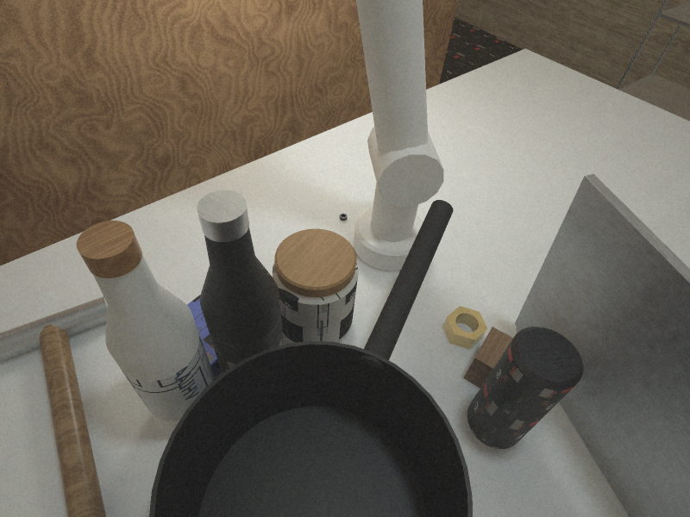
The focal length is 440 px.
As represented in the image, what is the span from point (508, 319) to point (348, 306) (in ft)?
0.667

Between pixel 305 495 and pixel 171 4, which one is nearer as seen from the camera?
pixel 305 495

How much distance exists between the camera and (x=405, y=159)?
16.90 inches

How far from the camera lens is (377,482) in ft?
1.259

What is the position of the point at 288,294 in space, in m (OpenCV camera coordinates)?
(-0.052, 0.033, 0.408)

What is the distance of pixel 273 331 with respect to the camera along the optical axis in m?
0.354

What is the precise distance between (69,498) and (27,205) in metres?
0.551

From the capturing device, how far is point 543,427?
1.407 feet

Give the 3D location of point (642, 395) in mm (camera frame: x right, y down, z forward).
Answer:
(222, 102, 330)

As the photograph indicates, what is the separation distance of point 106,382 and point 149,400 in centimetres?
12.2

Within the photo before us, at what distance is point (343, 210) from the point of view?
2.025ft

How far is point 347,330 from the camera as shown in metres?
0.472

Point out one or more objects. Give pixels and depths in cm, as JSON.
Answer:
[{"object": "jar", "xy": [316, 285], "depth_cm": 39.3}, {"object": "nut", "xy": [467, 320], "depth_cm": 49.6}, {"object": "bottle", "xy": [236, 283], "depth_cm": 30.5}]

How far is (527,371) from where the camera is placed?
0.320 meters

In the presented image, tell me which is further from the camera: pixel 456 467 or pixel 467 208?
pixel 467 208

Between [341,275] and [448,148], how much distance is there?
422 mm

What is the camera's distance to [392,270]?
0.544 metres

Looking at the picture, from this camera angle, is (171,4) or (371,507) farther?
(171,4)
